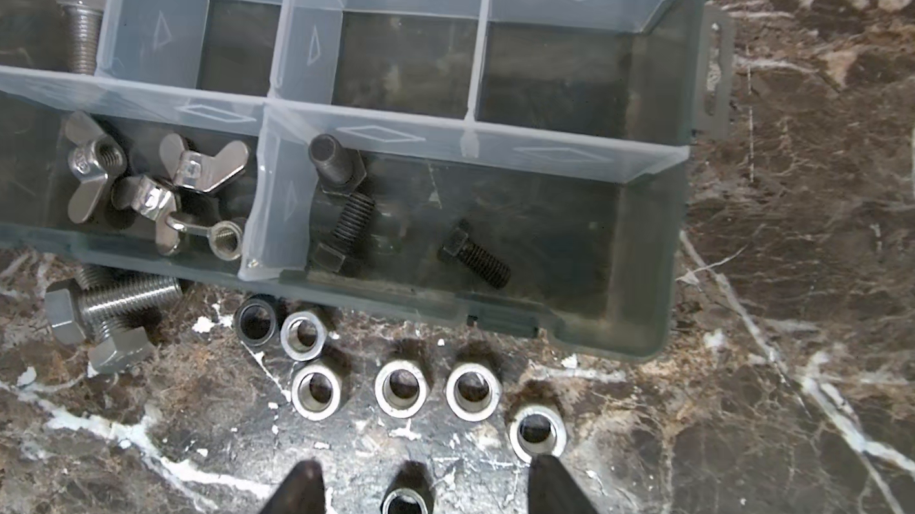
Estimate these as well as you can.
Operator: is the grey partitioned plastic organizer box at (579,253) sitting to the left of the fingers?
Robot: no
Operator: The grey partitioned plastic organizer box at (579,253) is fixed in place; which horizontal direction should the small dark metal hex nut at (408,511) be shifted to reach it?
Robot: right
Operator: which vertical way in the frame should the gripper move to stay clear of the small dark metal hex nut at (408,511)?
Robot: up
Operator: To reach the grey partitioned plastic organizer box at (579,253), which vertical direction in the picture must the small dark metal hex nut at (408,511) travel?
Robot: up
